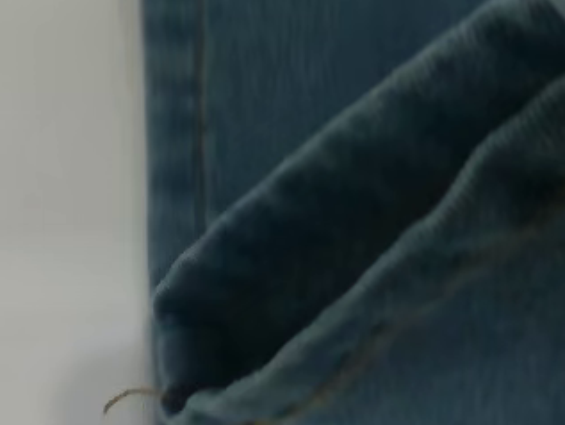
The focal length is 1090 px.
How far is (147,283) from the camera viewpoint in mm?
282

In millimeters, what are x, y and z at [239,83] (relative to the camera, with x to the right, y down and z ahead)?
(-11, -34, 289)

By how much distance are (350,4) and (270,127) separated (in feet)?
0.131

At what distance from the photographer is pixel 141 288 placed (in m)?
0.282

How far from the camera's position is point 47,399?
27.4cm

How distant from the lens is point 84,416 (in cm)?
27.4

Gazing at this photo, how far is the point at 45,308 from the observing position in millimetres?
279

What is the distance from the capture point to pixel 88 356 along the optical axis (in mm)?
277

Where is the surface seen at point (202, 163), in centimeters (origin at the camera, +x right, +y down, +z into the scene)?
(-2.1, -1.3, 28.6)

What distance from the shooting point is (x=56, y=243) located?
0.283 m

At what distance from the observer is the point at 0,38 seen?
29.5 cm

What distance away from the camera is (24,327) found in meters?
0.278

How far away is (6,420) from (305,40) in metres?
0.122

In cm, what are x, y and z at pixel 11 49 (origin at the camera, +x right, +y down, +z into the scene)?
(-7.1, -4.3, 29.4)

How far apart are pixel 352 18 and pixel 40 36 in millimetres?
83
